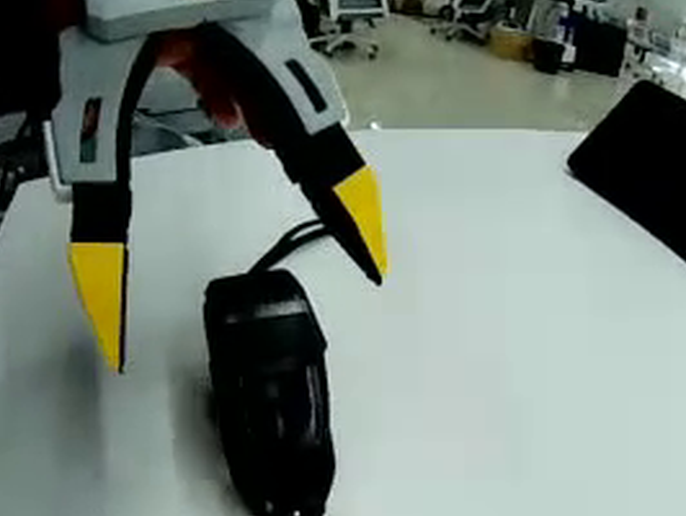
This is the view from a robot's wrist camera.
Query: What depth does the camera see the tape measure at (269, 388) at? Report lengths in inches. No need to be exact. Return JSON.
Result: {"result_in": 8}
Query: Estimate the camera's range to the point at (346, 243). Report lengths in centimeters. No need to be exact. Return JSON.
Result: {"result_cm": 22}
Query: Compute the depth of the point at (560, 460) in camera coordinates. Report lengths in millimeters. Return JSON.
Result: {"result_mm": 253}
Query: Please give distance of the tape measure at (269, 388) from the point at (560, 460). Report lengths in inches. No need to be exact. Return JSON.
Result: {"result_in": 6}
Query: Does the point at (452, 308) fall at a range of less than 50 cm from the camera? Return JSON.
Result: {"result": true}
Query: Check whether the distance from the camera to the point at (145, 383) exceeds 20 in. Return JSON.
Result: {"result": false}
